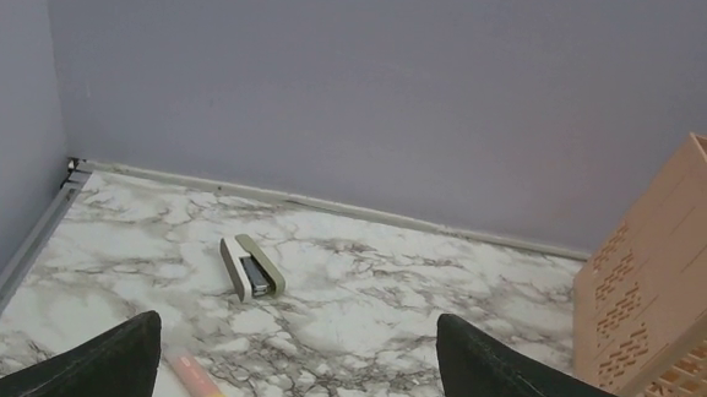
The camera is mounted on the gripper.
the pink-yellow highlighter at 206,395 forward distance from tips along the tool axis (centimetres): 12.0
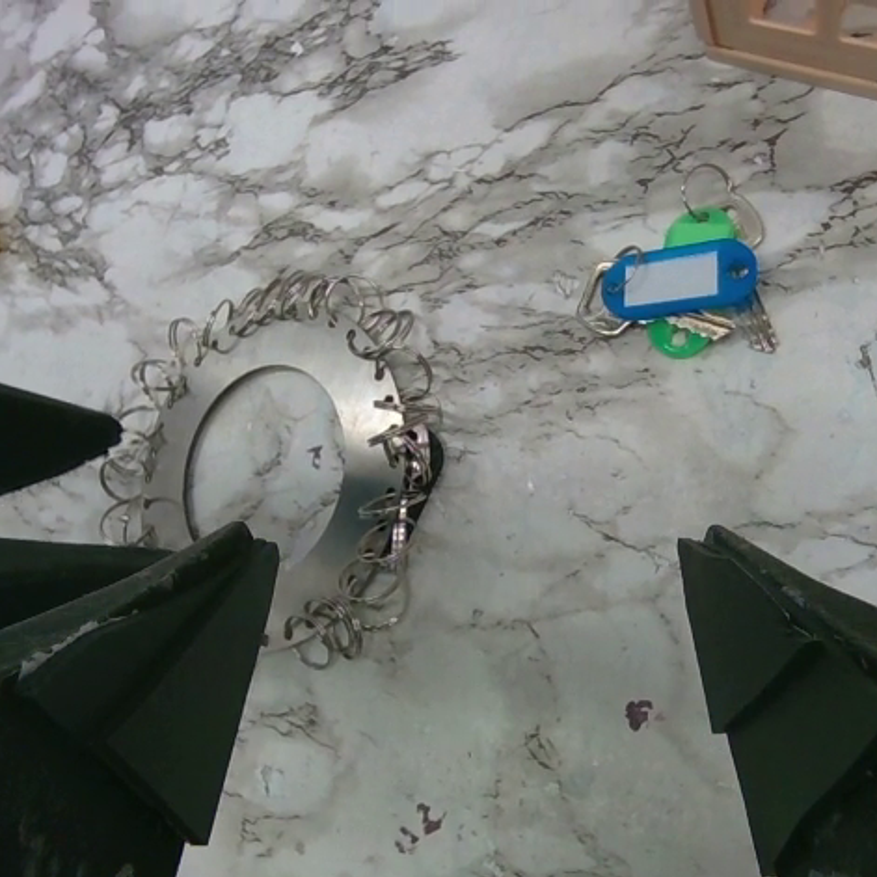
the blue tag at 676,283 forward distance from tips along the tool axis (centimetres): 10.3
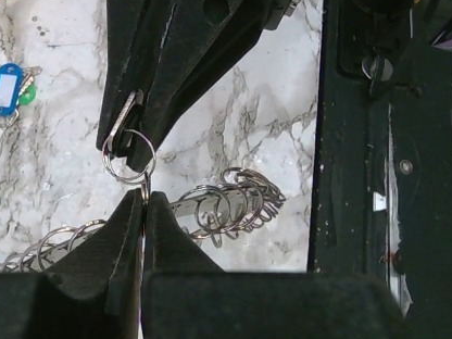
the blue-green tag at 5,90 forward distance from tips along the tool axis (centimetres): 18.6
